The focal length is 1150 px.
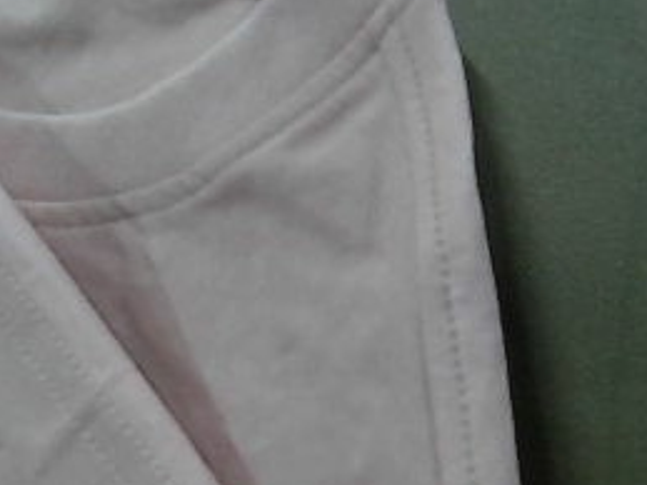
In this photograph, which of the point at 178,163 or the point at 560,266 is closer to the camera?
the point at 560,266

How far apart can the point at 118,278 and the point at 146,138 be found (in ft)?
0.08

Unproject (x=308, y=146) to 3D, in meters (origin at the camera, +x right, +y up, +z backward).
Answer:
(-0.003, 0.017, -0.201)

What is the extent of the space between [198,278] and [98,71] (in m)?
0.04

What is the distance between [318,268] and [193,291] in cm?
2.4

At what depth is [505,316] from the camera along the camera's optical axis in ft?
0.62

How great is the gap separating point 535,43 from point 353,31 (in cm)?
3.1

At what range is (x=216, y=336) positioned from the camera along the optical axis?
0.20 metres

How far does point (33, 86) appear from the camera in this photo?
219mm

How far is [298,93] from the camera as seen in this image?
203 millimetres

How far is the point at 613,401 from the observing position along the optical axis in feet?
0.60

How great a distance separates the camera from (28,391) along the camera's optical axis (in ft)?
0.69

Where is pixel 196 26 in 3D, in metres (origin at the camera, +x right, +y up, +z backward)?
(-0.023, 0.039, -0.210)

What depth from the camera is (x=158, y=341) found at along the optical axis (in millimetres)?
206

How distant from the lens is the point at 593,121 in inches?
7.44

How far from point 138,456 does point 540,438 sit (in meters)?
0.07

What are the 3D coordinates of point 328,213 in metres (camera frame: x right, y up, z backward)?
(0.001, 0.005, -0.198)

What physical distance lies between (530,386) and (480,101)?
1.90 inches

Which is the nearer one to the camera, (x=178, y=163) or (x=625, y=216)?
(x=625, y=216)

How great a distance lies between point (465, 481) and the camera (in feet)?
0.55

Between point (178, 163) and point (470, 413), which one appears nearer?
point (470, 413)
